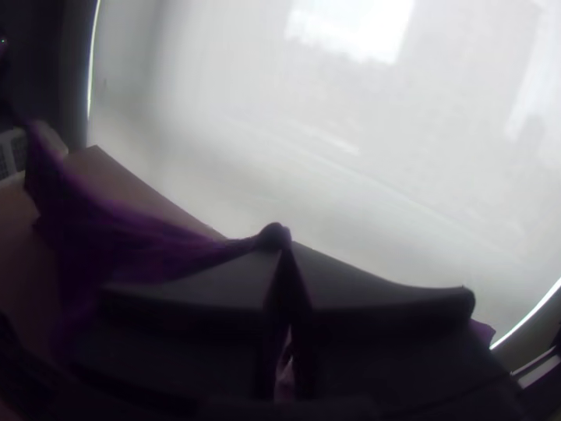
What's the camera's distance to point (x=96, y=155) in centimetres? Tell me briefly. 72.6 centimetres from the camera.
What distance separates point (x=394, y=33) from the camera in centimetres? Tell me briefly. Approximately 39.9 centimetres.
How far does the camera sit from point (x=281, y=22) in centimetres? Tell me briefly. That's 47.9 centimetres.
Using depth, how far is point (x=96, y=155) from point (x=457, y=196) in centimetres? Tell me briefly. Around 103.7 centimetres.
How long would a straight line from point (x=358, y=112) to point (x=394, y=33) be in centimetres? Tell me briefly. Just about 18.6 centimetres.
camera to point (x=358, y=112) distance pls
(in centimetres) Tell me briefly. I'd say 50.8 centimetres.
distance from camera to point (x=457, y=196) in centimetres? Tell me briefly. Maybe 48.8 centimetres.
